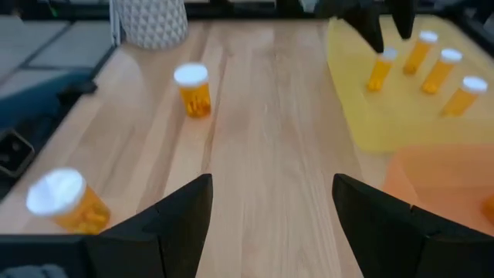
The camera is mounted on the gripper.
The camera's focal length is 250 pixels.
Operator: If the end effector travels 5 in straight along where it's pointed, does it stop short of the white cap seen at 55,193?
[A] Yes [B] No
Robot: [B] No
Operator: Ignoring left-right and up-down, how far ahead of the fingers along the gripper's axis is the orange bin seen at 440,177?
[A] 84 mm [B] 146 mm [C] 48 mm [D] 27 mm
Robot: [B] 146 mm
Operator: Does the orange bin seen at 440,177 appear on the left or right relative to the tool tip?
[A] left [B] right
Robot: [B] right
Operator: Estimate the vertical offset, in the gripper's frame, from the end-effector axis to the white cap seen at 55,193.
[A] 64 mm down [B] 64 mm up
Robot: [A] 64 mm down
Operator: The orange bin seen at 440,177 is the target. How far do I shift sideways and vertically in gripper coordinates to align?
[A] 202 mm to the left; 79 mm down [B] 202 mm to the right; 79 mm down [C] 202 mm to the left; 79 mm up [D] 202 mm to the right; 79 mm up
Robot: [B] 202 mm to the right; 79 mm down
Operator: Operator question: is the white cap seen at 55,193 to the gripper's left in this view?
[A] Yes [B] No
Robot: [A] Yes
